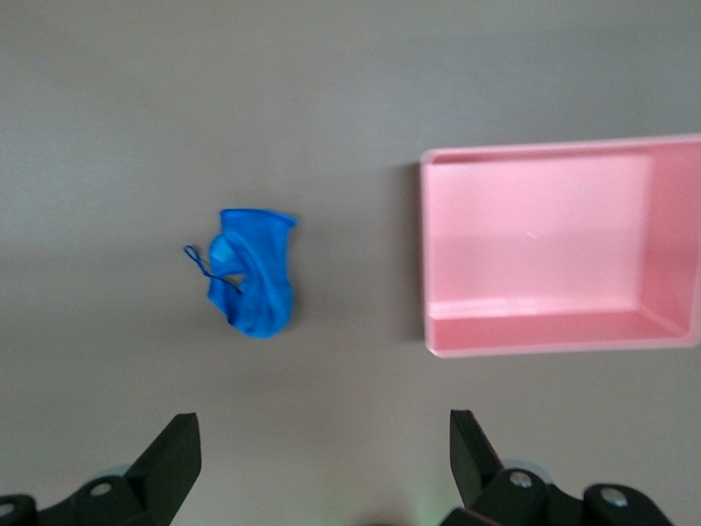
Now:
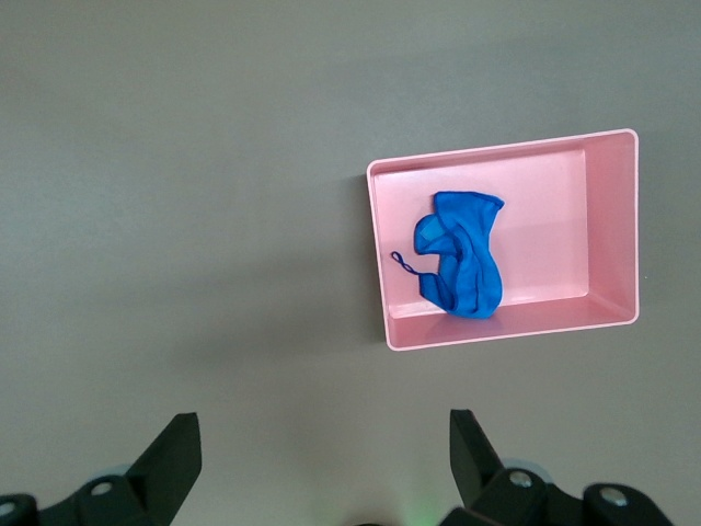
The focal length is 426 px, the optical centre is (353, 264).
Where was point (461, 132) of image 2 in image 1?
[521, 125]
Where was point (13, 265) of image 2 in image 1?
[25, 234]
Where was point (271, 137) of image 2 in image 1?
[315, 115]
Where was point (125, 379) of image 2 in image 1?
[138, 362]
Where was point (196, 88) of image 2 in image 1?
[237, 54]
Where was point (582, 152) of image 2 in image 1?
[650, 158]
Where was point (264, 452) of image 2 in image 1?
[280, 447]
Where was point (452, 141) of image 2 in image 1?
[511, 135]
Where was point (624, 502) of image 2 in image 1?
on the gripper
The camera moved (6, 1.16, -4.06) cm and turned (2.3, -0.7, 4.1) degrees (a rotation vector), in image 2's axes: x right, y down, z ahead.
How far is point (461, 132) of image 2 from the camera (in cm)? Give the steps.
Same point in image 1: (521, 125)
Lens distortion: small
With the camera's turn undone = (521, 125) rotated by (-2.3, 0.7, -4.1) degrees = (515, 131)
Parallax in x = 515 - 461 = 54 px
Pixels from centre = 515 - 353 = 162 px
Depth = (focal length × move right - pixels from centre × move ahead) / parallax = (426 × 6 - 162 × (-4.06)) / 54 = (2556 - (-657.72)) / 54 = 3213.72 / 54 = 59.5 cm
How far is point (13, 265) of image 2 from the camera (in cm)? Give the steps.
Same point in image 1: (25, 234)
Lens distortion: small
With the camera's turn undone = (25, 234) rotated by (-2.3, 0.7, -4.1) degrees = (33, 274)
Parallax in x = 33 - 13 = 20 px
Pixels from centre = 33 - 353 = -320 px
Depth = (focal length × move right - pixels from centre × move ahead) / parallax = (426 × 6 - (-320) × (-4.06)) / 20 = (2556 - 1299.2) / 20 = 1256.8 / 20 = 62.8 cm
